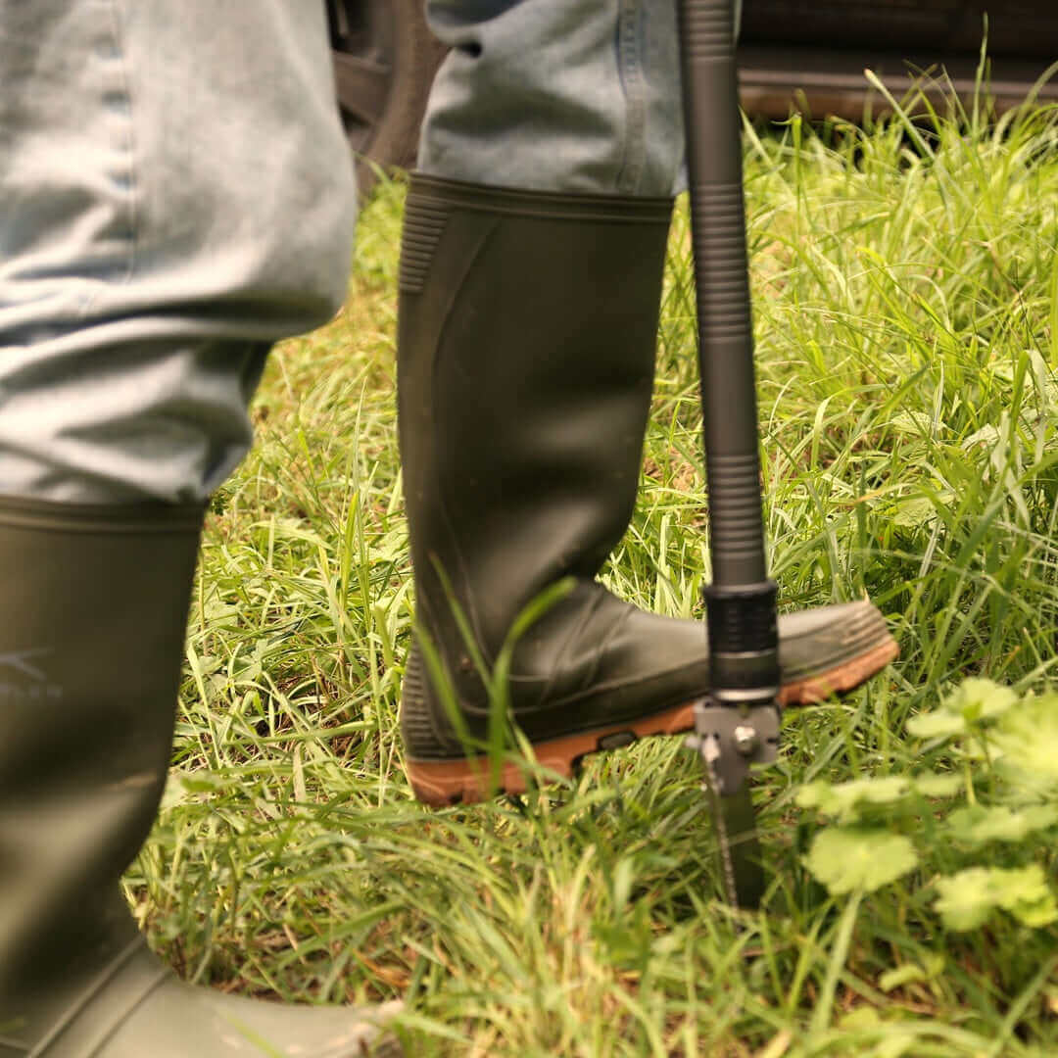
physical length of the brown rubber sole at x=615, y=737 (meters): 0.30
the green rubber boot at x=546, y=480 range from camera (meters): 1.26
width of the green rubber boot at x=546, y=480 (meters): 0.28
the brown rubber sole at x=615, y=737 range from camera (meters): 1.26
